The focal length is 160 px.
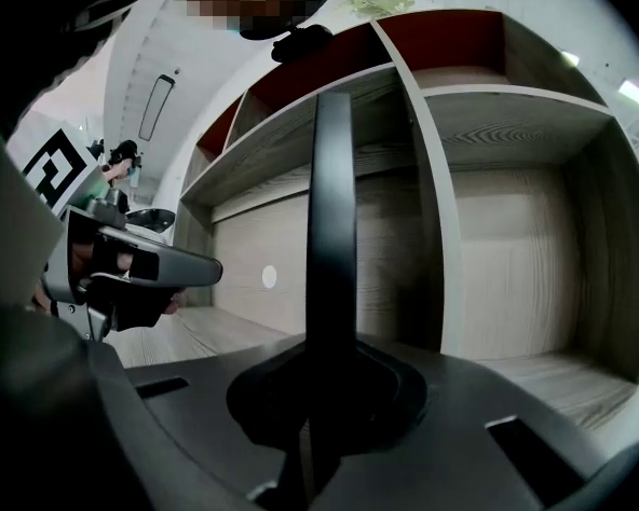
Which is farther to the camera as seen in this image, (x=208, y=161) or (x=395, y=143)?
(x=208, y=161)

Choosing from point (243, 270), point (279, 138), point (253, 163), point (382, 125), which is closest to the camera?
point (382, 125)

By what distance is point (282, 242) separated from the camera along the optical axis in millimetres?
339

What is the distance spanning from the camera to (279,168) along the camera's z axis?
0.32 meters

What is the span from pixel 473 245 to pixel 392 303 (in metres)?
0.14

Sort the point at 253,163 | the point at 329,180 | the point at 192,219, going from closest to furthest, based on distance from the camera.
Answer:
the point at 329,180 < the point at 253,163 < the point at 192,219

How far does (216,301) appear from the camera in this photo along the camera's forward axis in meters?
0.50

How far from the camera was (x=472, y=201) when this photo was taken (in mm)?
159

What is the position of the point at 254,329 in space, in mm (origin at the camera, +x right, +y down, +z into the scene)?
(-136, 153, 317)

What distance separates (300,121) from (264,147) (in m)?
0.09

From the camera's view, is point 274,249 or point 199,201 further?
point 199,201

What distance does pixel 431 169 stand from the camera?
7.8 centimetres

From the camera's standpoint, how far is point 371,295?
0.23 meters

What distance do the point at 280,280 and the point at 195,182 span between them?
334mm

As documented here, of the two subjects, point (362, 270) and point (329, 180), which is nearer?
point (329, 180)

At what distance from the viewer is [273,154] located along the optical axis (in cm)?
26.8

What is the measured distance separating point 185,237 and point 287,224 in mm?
398

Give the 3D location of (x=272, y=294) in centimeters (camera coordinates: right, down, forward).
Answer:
(-10.1, 8.5, 34.5)

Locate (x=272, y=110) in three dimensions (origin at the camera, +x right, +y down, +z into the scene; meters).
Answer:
(-0.137, -0.395, 0.349)

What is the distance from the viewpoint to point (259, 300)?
1.211ft

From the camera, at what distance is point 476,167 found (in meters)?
0.15

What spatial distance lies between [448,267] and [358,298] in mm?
184

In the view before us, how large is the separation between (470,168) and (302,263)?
312 mm
